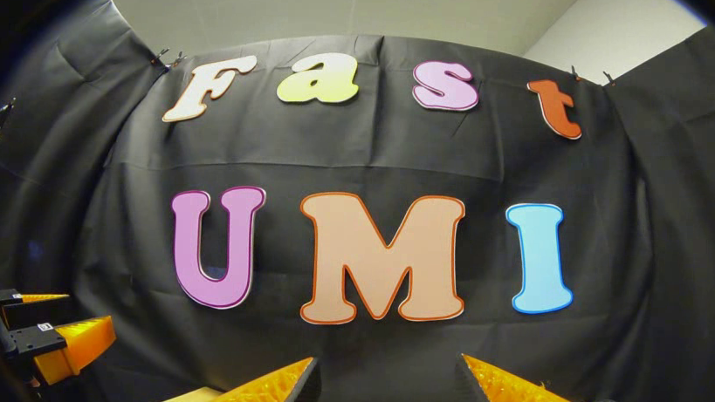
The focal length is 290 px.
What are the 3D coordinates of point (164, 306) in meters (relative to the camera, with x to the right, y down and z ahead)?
(-0.520, 0.283, 0.558)

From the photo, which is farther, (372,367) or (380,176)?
(380,176)

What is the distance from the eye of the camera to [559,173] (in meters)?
0.648

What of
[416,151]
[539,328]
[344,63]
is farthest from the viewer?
[344,63]

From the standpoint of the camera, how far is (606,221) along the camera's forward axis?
55.7 centimetres

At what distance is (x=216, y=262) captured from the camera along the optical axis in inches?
24.10

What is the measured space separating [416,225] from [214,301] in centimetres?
53.0

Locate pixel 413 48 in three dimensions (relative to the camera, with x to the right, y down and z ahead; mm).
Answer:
(172, -613, 830)

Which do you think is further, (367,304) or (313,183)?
(313,183)

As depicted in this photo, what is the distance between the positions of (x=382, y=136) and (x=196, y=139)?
0.502 m

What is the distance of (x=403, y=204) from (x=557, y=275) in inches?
16.92

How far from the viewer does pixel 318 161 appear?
2.276ft

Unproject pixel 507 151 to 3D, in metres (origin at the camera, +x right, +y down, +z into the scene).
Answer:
(0.400, -0.167, 0.676)

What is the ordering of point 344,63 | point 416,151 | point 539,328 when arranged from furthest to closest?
point 344,63, point 416,151, point 539,328

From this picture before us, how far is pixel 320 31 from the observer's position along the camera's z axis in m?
1.658

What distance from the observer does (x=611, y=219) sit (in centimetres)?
55.5

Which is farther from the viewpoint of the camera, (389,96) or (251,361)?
(389,96)

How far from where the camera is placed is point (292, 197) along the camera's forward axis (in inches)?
26.11

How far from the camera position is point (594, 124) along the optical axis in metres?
0.705

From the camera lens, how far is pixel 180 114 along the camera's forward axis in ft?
2.180

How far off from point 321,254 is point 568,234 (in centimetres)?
62.6

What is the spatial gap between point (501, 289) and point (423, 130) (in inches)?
19.46

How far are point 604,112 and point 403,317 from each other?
3.678 ft
